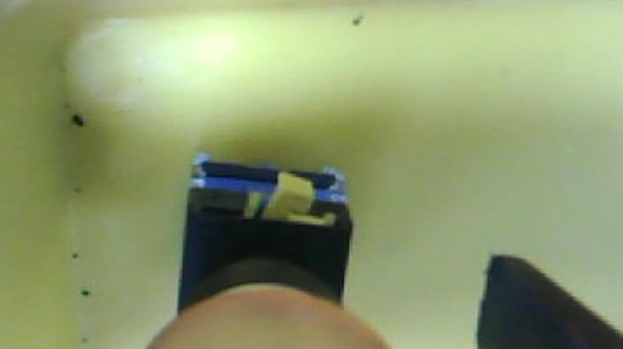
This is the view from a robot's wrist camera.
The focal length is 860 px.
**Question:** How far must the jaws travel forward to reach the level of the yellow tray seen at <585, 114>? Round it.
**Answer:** It's 7 centimeters.

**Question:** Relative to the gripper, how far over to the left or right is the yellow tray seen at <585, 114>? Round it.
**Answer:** 7 centimeters right to line up with the yellow tray seen at <585, 114>.

